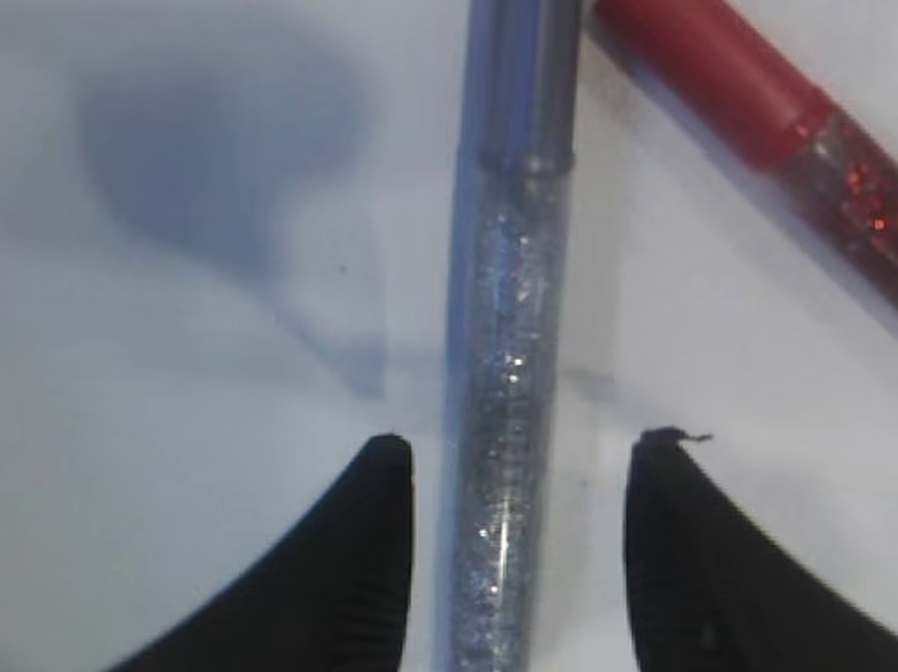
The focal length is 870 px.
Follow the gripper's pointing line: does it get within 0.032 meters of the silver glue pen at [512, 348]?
Yes.
